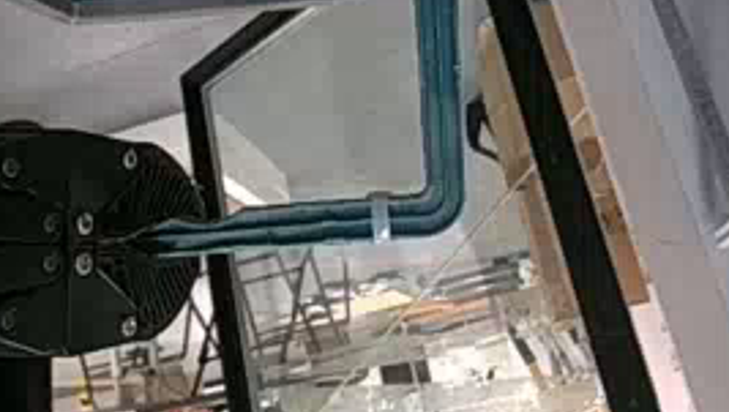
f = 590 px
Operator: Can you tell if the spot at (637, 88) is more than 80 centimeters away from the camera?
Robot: Nope.
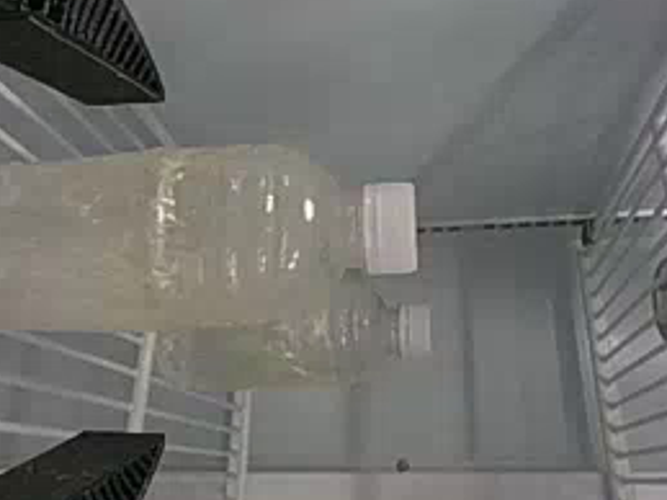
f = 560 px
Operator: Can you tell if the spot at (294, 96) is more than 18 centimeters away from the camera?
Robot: Yep.
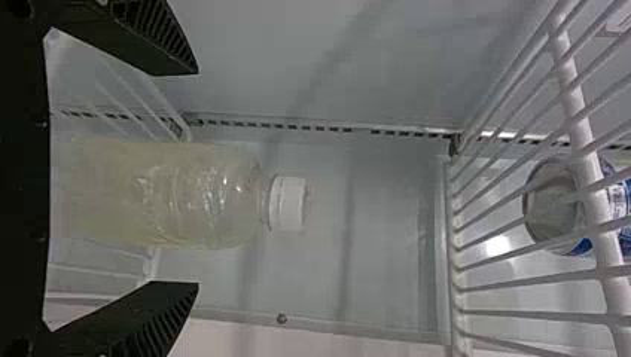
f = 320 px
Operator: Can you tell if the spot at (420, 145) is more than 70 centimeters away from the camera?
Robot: Nope.
